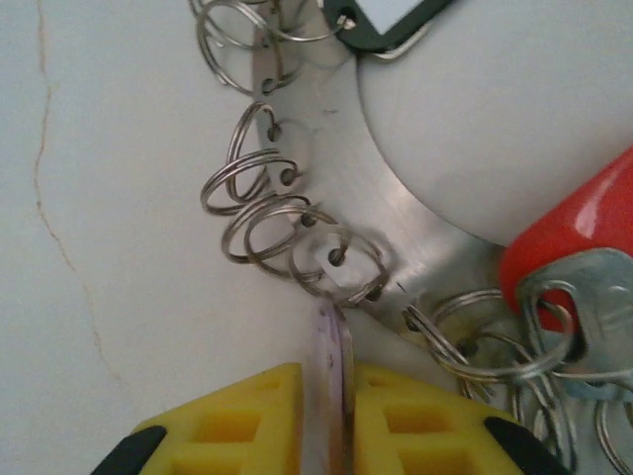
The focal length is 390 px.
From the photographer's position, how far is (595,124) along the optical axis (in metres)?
0.07

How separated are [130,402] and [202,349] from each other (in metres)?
0.03

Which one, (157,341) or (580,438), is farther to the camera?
(157,341)

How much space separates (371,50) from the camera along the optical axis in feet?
0.28

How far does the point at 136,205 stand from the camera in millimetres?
114

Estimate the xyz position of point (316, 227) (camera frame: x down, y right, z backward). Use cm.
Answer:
(-0.2, 0.0, -9.4)

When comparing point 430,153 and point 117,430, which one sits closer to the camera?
point 430,153

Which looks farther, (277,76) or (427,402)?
(277,76)

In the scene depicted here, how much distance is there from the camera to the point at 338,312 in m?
0.09

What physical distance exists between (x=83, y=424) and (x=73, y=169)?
0.08 metres

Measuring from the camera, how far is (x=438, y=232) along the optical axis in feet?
0.28

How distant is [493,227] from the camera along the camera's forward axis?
8.1 centimetres

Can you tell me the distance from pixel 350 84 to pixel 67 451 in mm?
144

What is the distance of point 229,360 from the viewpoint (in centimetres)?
10.4

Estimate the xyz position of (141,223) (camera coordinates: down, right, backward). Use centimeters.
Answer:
(-0.4, -5.1, -11.3)

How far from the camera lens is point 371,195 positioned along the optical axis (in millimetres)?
90

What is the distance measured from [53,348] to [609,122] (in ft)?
0.54
